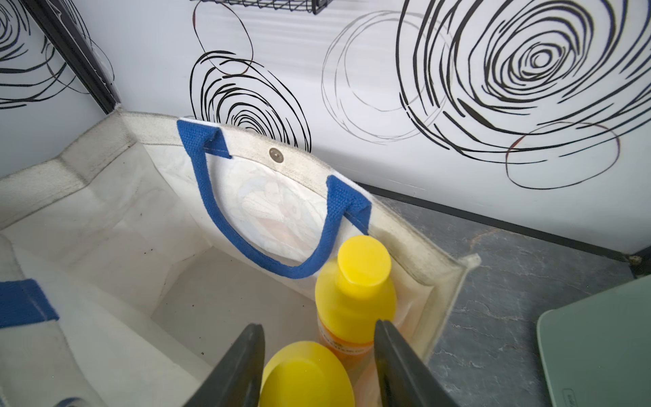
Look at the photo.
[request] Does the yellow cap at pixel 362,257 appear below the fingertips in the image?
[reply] no
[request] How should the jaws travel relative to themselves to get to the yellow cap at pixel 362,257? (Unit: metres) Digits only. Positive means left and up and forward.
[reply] -0.022, +0.011, +0.032
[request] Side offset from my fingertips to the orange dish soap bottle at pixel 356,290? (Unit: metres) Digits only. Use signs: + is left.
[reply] -0.018
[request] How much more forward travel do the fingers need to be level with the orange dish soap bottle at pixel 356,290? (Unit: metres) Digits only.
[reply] 0.022
